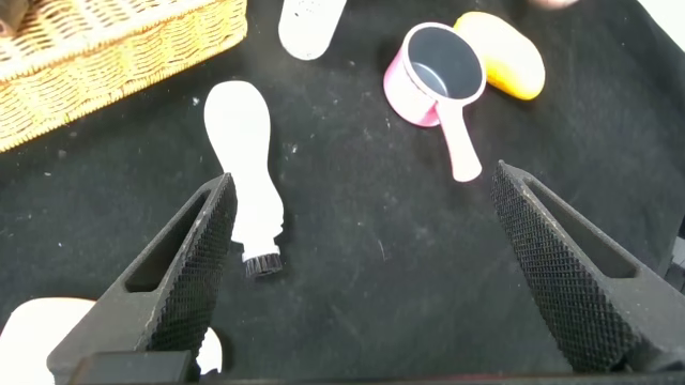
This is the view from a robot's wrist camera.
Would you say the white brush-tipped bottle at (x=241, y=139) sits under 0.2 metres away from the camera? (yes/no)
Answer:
no
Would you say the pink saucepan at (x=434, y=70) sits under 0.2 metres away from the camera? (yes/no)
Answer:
no
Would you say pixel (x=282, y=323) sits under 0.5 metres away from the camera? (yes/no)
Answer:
yes
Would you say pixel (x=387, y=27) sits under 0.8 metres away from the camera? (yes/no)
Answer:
yes
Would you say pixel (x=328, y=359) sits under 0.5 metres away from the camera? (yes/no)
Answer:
yes
